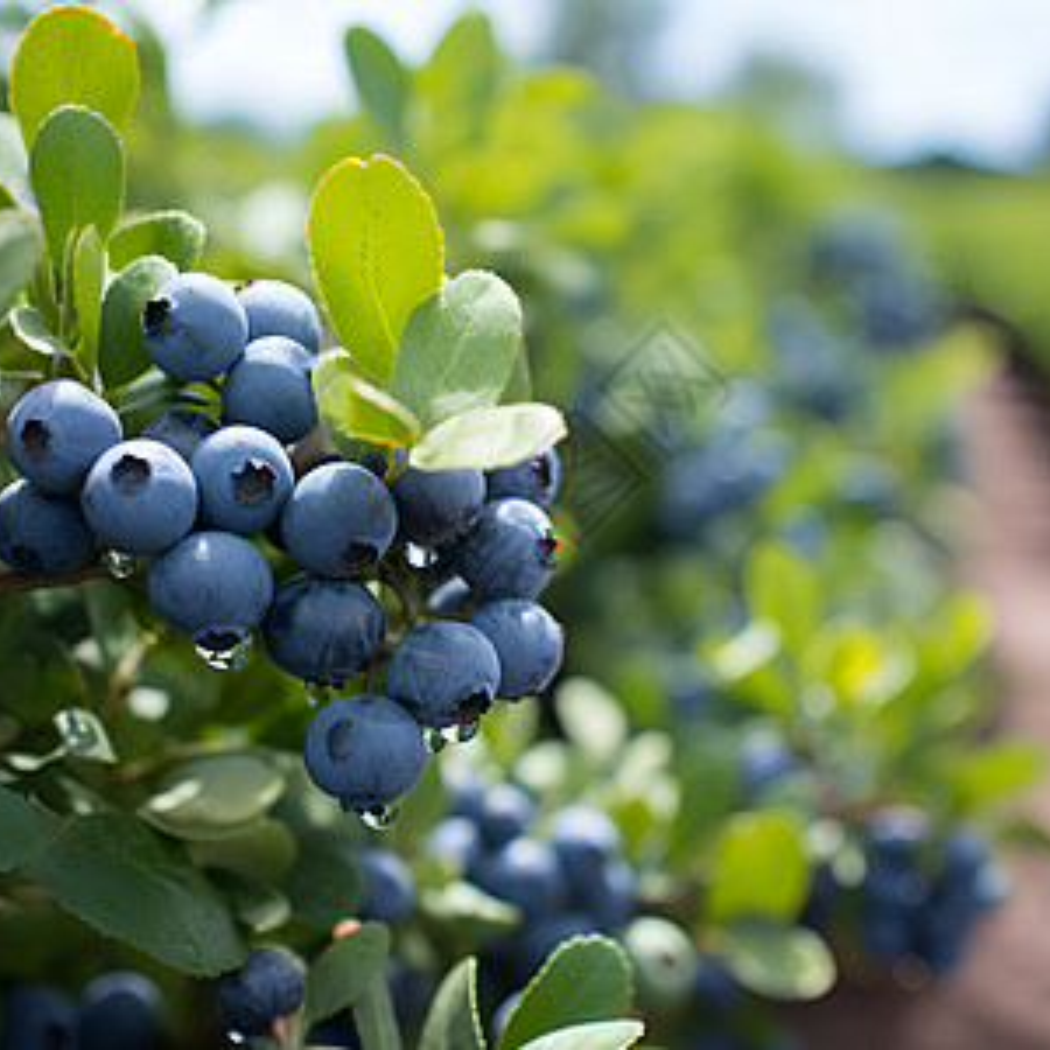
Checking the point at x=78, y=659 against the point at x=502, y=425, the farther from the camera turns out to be the point at x=78, y=659.
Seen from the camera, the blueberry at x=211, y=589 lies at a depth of 22 cm.
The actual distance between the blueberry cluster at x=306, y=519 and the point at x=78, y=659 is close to 8 cm.
